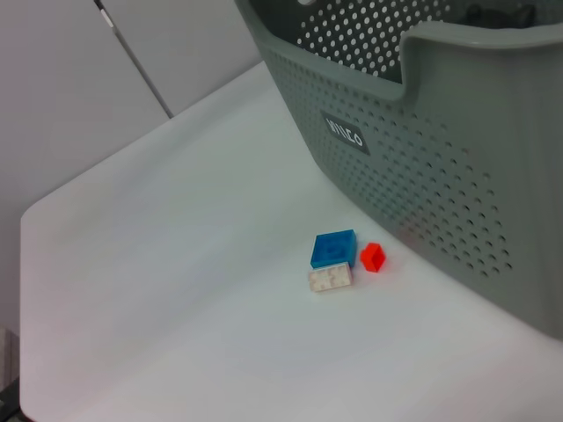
Measured in real life, the narrower of the small red block at (372,257) and the blue block at (335,248) is the small red block.
Pushing the blue block at (335,248) to the storage bin at (428,118) moves it, in depth from the camera, closer
The horizontal direction the storage bin at (428,118) must move in the image to reach the blue block at (335,248) is left.
